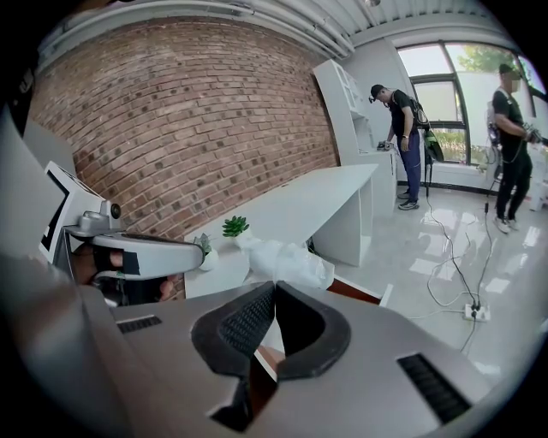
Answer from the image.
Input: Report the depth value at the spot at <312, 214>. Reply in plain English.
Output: The photo places the spot at <312, 214> at a depth of 41.1 cm.
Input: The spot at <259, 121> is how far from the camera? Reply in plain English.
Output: In this image, the depth of the spot at <259, 121> is roughly 81.1 cm.
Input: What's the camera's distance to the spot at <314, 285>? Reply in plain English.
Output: Looking through the camera, the spot at <314, 285> is about 11.4 cm away.
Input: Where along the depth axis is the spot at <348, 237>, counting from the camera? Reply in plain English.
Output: The camera sees the spot at <348, 237> at a depth of 89.5 cm.
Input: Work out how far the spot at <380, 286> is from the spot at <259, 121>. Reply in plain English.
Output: The distance of the spot at <380, 286> from the spot at <259, 121> is about 149.2 cm.
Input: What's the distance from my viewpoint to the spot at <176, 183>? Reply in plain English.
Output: The spot at <176, 183> sits 58.6 cm from the camera.
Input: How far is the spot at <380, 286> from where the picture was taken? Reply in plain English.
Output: From where the picture was taken, the spot at <380, 286> is about 71.9 cm away.
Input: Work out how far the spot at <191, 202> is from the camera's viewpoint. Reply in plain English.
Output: The spot at <191, 202> has a depth from the camera of 64.9 cm.
